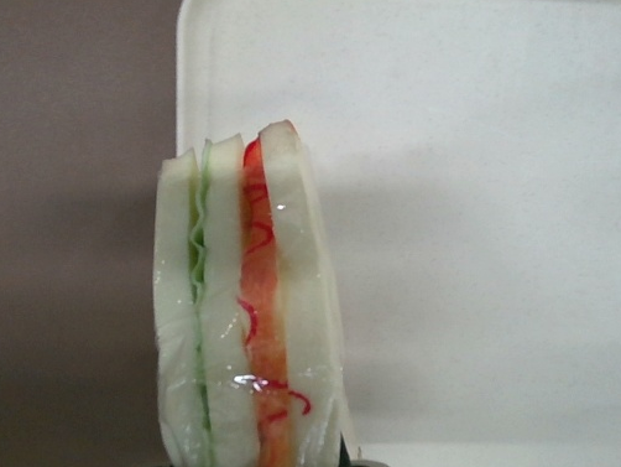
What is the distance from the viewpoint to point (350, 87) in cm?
20.9

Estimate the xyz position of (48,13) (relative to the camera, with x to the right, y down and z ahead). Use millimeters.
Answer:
(-116, -98, 221)

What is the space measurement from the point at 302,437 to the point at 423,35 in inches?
6.55

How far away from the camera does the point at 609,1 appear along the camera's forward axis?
19.1 centimetres

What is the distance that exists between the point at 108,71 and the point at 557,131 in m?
0.202

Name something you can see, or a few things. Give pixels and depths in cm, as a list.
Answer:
- sandwich (251, 340): 12.6 cm

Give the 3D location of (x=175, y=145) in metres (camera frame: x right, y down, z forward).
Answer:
(-0.063, -0.041, 0.227)

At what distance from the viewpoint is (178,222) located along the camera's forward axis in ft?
0.479

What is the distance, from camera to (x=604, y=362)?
220mm

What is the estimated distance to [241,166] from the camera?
0.148 m

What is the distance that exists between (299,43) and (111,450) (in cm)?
23.4

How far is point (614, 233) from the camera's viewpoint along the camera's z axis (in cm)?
20.8

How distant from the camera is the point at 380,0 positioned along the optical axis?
202 millimetres

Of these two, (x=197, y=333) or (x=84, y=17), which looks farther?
(x=84, y=17)

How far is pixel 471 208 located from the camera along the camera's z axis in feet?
0.700

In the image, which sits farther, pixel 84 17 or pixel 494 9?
pixel 84 17

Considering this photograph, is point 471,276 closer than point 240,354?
No

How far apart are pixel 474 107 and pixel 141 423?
23.2 centimetres
